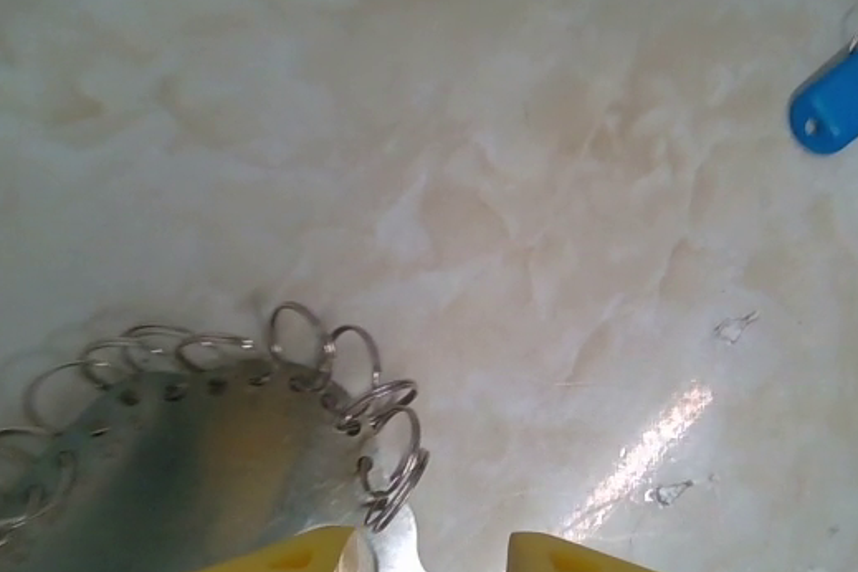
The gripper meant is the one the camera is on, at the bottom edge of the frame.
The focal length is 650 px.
| fingertip line-up move for the blue-headed key at pixel (852, 93) | 13.1 cm to the right, then 4.9 cm up |
| the blue-headed key at pixel (852, 93) forward distance from tips along the gripper's axis | 14.5 cm |
